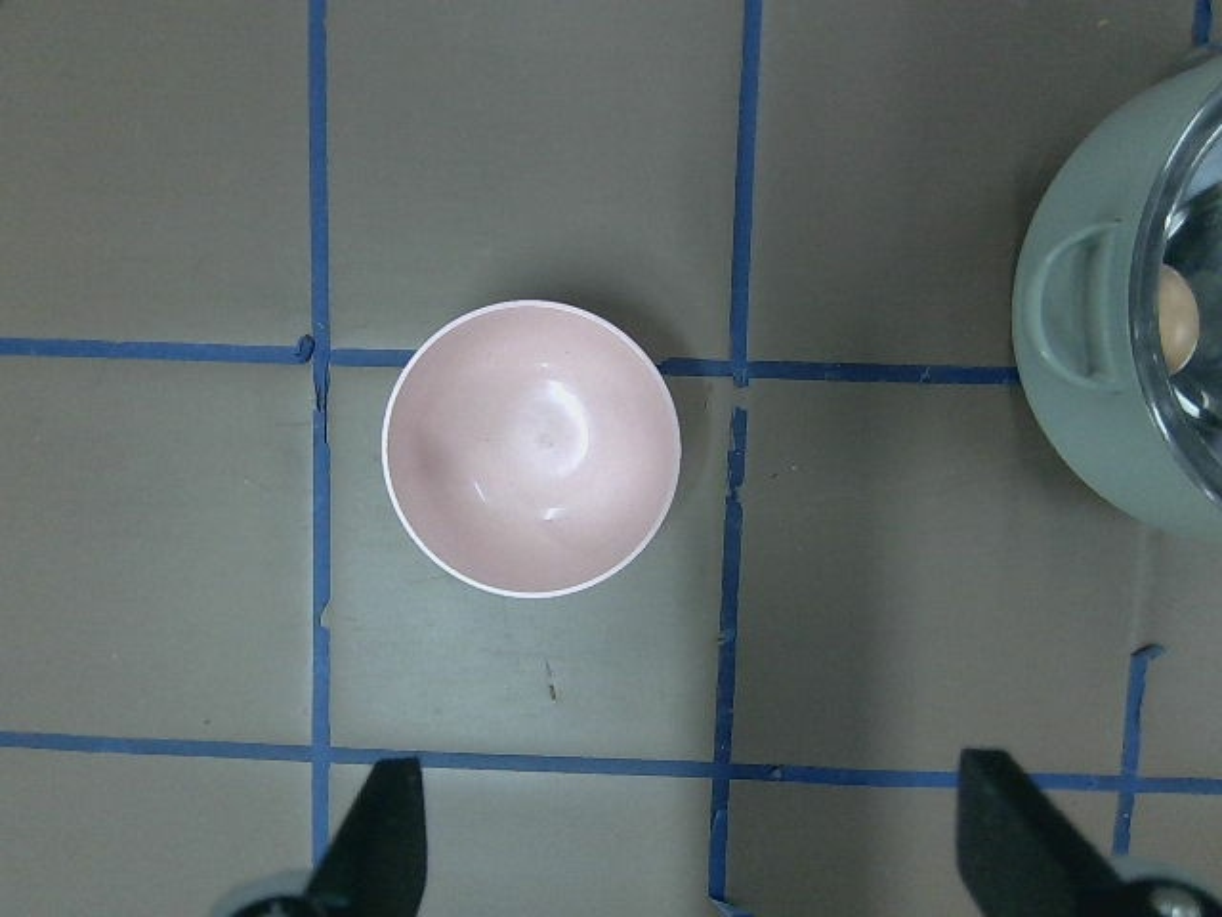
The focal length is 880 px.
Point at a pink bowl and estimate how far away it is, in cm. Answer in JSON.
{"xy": [531, 425], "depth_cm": 50.2}
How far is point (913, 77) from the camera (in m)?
0.483
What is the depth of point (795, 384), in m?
0.503
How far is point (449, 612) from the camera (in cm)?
52.2
